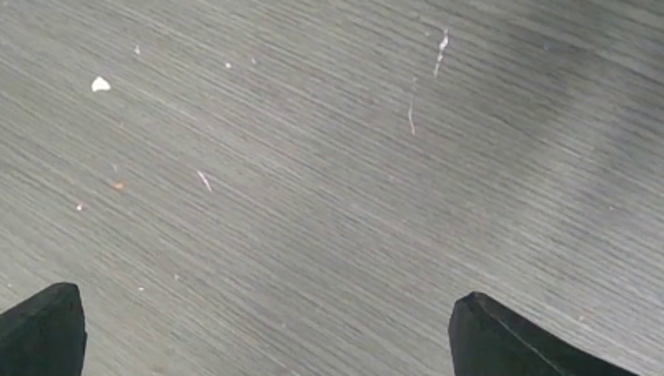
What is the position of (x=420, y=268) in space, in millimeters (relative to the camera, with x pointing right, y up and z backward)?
(33, -31, -276)

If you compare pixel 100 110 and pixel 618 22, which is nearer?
pixel 618 22

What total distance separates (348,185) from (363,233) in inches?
0.78

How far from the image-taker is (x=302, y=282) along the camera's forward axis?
29.9cm

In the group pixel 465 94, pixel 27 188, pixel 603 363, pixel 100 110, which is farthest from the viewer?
pixel 27 188

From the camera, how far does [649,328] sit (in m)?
0.247

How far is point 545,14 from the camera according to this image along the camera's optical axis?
0.235 meters

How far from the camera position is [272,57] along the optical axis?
0.278 m

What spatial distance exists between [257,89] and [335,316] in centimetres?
9.8

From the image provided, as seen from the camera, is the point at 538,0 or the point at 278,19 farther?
the point at 278,19

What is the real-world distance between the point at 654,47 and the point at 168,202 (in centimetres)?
19.9

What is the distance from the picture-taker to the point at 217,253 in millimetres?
314

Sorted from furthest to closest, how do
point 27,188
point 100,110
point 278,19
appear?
1. point 27,188
2. point 100,110
3. point 278,19

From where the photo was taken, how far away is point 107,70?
312 mm

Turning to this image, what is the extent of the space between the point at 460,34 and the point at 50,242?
0.751 feet

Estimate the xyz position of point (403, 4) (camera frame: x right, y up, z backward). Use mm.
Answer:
(24, 63, -252)

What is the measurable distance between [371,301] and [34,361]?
187 millimetres

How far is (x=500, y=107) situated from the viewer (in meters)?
0.249

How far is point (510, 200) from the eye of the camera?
255 millimetres

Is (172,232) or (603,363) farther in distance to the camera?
(172,232)

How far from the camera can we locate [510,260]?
261 mm

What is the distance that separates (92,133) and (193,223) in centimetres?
6.5

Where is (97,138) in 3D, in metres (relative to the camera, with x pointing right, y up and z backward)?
(-0.108, 0.023, -0.325)
